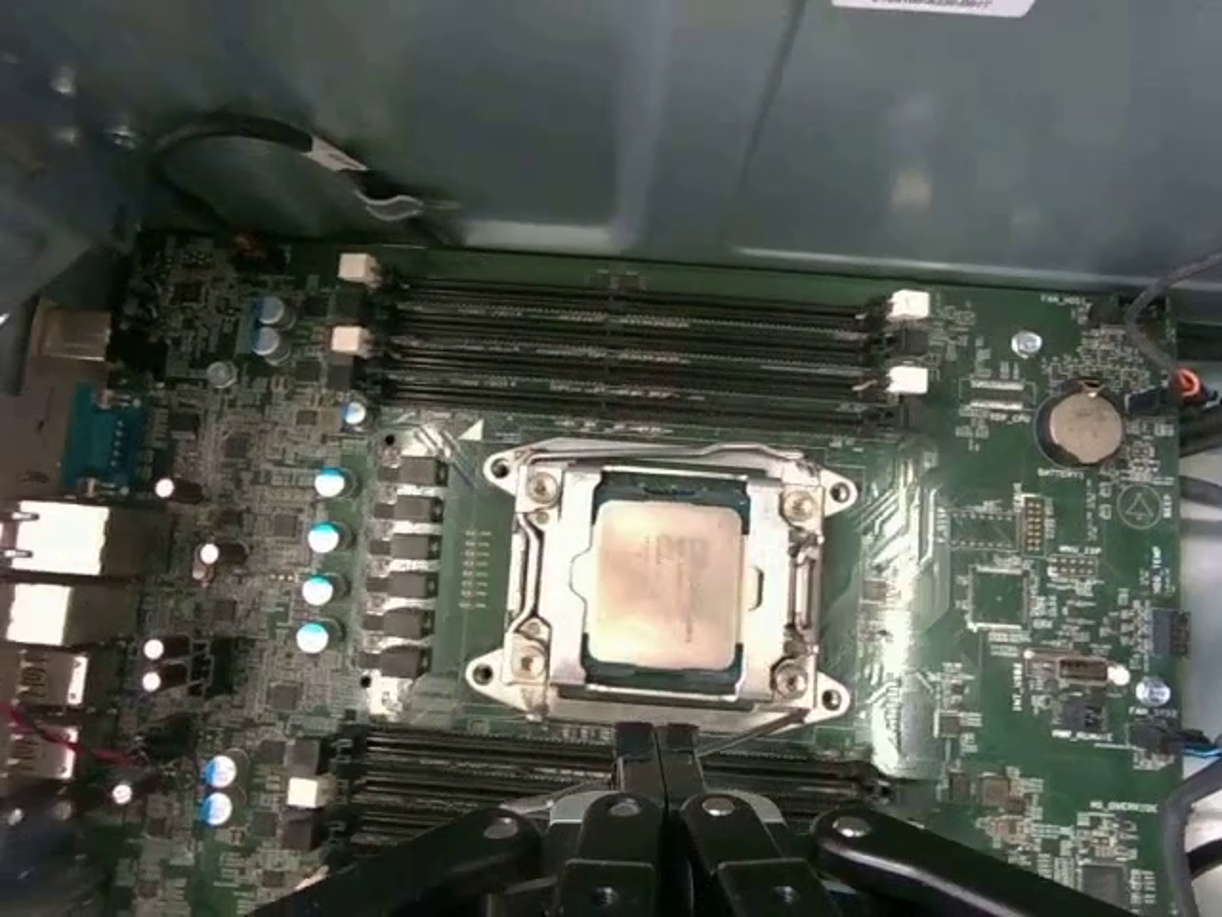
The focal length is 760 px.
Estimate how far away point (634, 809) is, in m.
0.113
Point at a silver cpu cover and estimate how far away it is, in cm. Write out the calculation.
Location: (694, 593)
Endpoints: (510, 578), (817, 590)
Apparent size = sqrt((817 - 510)**2 + (590 - 578)**2) = 307 px
Physical size ~ 8.2 cm
Distance from the camera = focal length * physical size / apparent size = 760 * 8.2 / 307 = 20.3 cm
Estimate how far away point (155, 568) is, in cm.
20.7
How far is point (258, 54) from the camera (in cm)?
14.3
